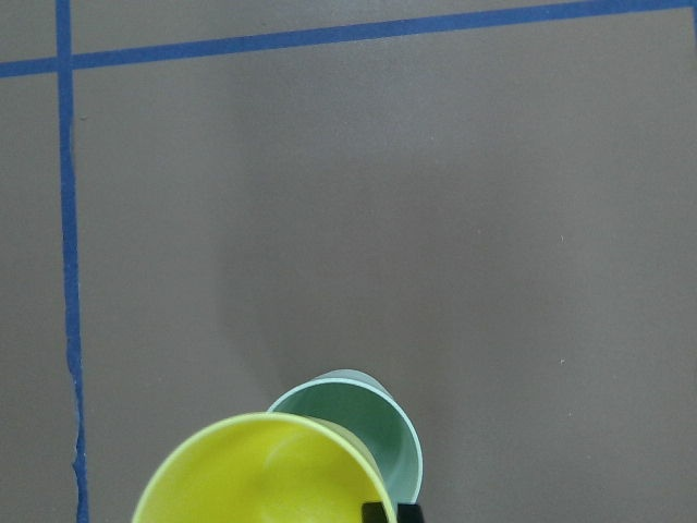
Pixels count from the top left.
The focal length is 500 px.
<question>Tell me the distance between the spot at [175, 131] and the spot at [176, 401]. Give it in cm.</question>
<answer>Straight line: 17.2 cm.</answer>
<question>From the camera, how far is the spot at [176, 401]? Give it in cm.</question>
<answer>The camera is 31.5 cm from the spot at [176, 401].</answer>
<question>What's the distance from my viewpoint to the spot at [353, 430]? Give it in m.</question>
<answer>Depth: 0.306 m.</answer>
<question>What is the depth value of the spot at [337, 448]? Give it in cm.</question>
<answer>Roughly 21.2 cm.</answer>
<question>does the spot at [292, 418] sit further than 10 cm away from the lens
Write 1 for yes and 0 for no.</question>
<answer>1</answer>
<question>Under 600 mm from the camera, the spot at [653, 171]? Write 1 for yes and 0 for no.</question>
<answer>1</answer>
